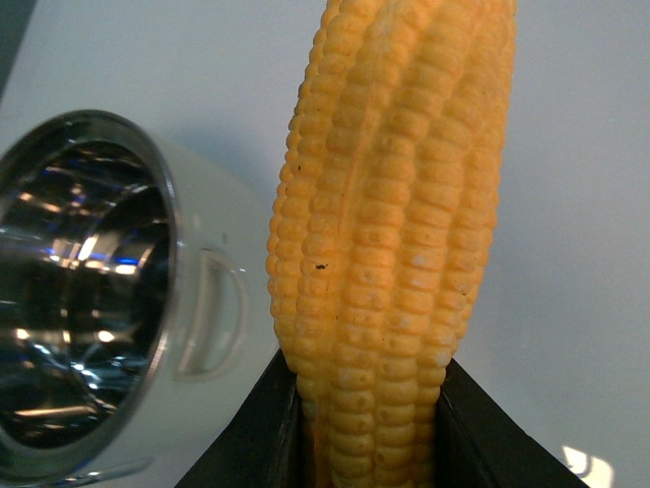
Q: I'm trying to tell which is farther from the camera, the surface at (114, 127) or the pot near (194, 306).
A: surface at (114, 127)
